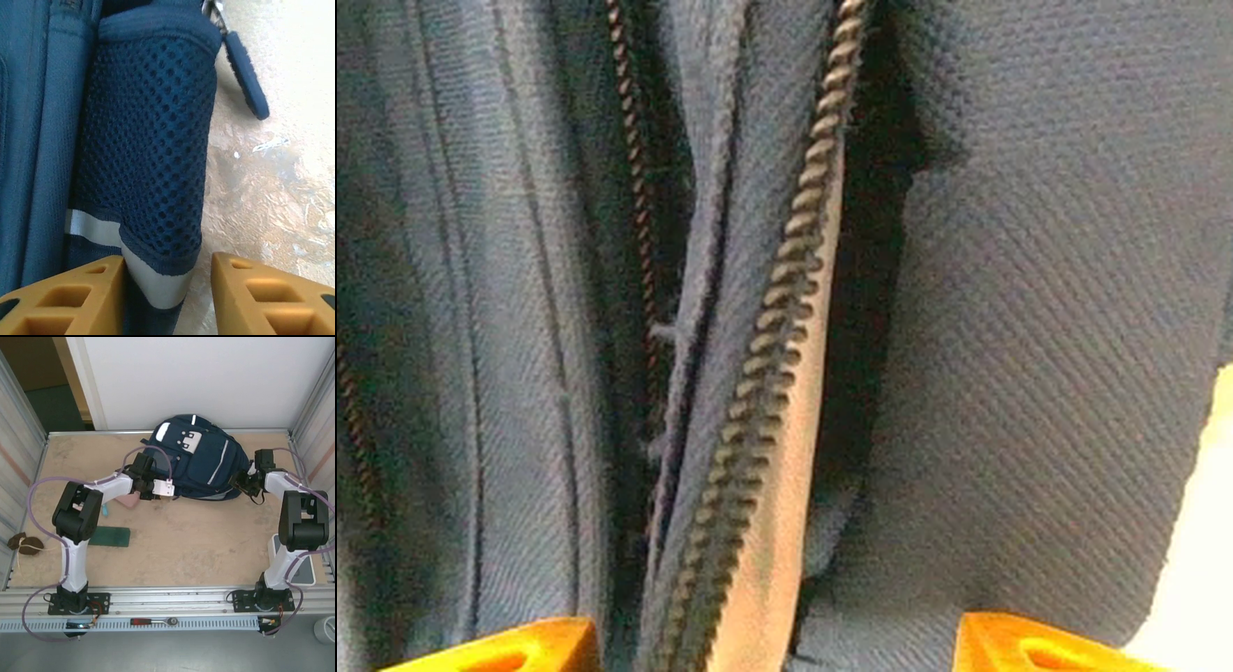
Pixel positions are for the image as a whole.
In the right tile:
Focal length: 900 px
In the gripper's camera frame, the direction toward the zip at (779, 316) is up.
